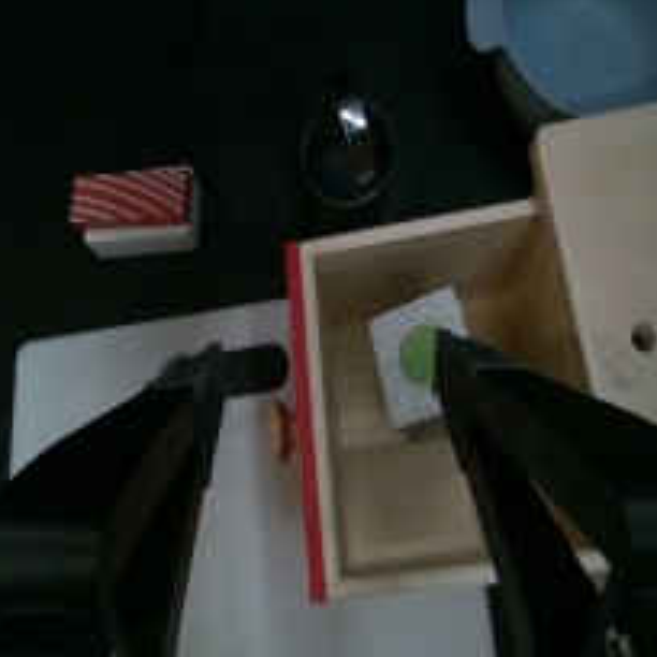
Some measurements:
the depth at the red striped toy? about 12.8in
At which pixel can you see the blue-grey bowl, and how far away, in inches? 600,4, 14.9in
